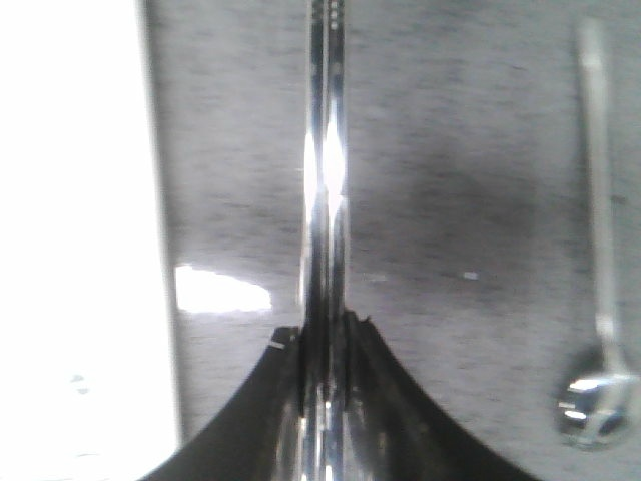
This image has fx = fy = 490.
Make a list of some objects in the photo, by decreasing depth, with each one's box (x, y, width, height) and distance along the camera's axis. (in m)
- silver metal spoon: [558, 18, 83, 431], 0.221 m
- white rectangular board: [0, 0, 180, 481], 0.206 m

